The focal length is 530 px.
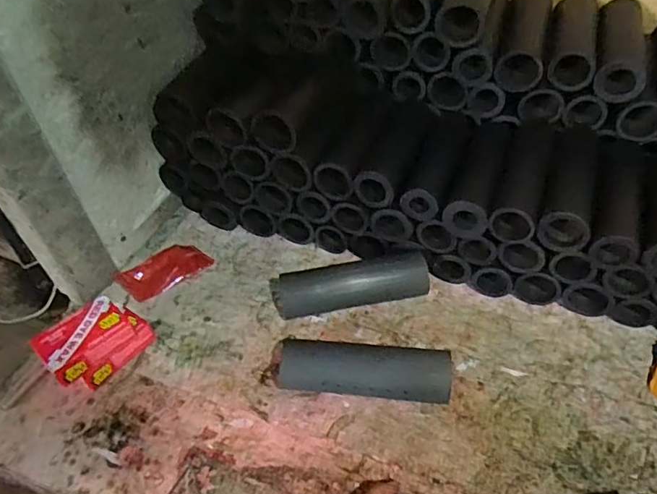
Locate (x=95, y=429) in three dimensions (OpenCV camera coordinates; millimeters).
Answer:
(-246, 193, 566)

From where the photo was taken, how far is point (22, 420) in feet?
1.910

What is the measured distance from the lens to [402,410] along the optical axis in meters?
0.559

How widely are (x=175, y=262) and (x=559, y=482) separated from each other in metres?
0.539

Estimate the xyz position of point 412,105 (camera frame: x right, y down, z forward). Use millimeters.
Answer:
(116, -195, 739)

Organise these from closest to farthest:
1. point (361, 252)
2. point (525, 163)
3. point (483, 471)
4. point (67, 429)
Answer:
point (483, 471)
point (67, 429)
point (525, 163)
point (361, 252)

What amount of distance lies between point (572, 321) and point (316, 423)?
0.333 meters

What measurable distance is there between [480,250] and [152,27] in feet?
1.639

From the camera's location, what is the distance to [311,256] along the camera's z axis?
0.743m

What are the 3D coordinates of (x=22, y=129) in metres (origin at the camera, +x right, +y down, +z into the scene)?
(-0.297, -0.114, 0.534)

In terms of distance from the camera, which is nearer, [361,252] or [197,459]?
[197,459]

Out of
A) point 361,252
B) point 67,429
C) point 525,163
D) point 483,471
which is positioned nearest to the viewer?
point 483,471

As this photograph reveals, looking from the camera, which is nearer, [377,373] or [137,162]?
[377,373]

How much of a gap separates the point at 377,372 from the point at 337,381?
42mm

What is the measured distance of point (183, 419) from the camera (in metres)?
0.569

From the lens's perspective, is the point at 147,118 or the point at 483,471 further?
the point at 147,118

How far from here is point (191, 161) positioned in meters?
0.753

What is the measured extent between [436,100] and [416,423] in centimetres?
42.9

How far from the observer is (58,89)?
56.6cm

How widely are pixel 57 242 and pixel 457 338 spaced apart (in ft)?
1.564

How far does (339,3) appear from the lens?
68.1cm

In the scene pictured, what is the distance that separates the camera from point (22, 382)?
61.1 cm

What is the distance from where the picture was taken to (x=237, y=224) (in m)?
0.785
